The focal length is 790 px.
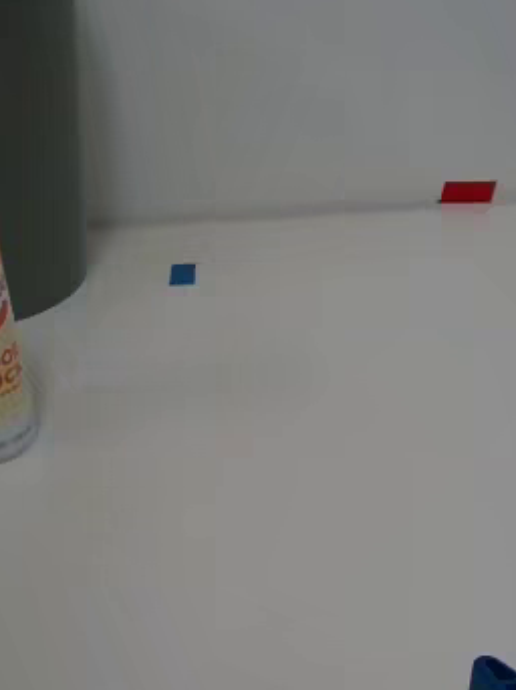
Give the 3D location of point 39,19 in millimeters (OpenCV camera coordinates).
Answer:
(-126, -185, 472)

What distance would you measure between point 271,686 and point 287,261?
38.6 cm

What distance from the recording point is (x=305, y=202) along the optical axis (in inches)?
27.65

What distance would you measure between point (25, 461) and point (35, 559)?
76mm

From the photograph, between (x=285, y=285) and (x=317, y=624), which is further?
(x=285, y=285)

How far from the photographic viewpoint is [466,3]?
637mm

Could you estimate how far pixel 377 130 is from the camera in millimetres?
677

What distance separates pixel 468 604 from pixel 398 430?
12.3cm

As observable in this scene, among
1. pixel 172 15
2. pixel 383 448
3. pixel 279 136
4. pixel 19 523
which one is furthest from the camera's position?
pixel 279 136

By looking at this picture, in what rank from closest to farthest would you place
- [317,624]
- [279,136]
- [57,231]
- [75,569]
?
1. [317,624]
2. [75,569]
3. [57,231]
4. [279,136]

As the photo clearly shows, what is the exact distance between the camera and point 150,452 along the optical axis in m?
0.411

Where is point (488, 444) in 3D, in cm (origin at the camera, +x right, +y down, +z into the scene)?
(11.9, 5.3, 41.7)

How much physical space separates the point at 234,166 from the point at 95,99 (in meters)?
0.123

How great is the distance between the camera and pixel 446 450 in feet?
1.353

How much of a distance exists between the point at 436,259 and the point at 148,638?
40.2cm

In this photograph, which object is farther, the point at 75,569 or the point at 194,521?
the point at 194,521

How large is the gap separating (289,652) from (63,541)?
0.119 meters

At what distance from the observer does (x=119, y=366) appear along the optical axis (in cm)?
49.1

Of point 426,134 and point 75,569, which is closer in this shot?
point 75,569

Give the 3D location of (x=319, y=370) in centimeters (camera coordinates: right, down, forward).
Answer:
(3.6, 1.6, 48.3)

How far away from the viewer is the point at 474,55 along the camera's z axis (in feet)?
2.153

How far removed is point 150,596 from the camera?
32.4 centimetres

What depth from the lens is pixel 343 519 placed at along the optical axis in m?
0.367
